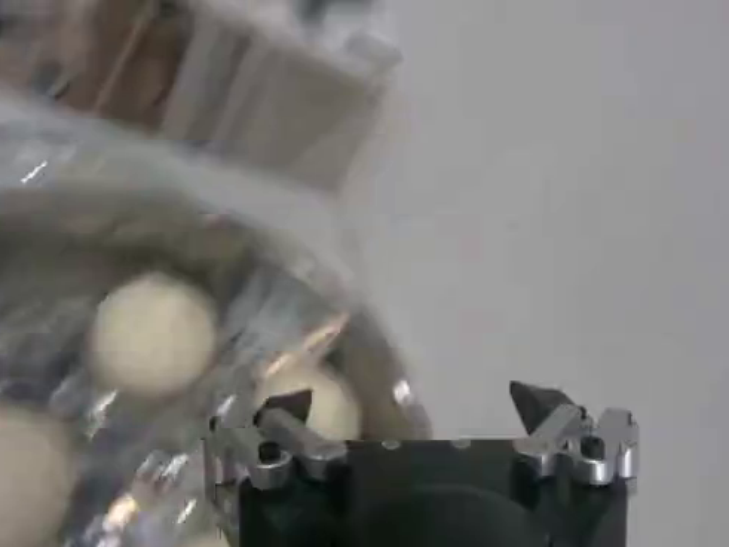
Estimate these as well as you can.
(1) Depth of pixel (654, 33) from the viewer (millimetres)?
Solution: Looks like 431 mm.
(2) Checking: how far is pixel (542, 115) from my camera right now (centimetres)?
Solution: Looks like 52.4 cm.
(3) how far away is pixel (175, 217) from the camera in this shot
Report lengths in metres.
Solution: Its depth is about 0.320 m.
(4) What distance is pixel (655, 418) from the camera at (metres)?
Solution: It's 0.369 m away.
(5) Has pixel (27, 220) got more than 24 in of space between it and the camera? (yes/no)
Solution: No
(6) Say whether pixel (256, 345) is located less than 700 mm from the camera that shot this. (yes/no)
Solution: Yes
